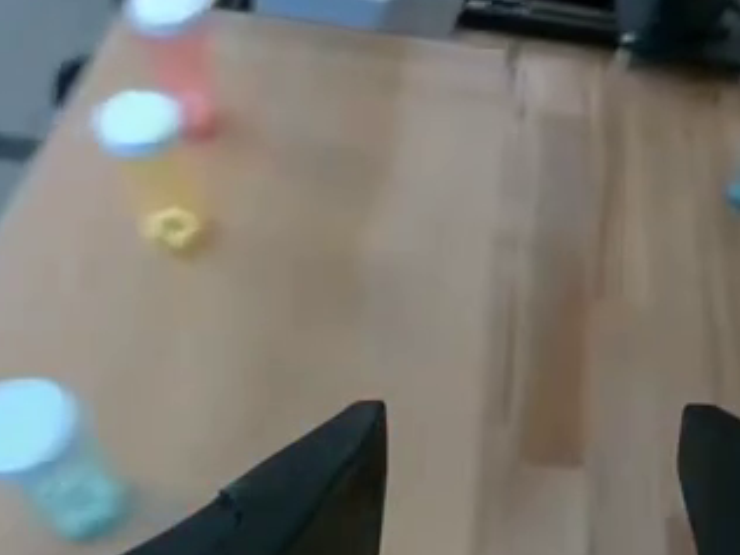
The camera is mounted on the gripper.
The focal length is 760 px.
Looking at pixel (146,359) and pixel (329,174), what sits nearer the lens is pixel (146,359).
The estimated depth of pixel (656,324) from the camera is 46.2 centimeters.
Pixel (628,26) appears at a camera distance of 60.0 centimeters.
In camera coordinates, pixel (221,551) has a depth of 6.5 centimeters.
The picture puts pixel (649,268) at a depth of 48.7 centimeters.
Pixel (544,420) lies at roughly 42.5 centimeters from the camera.
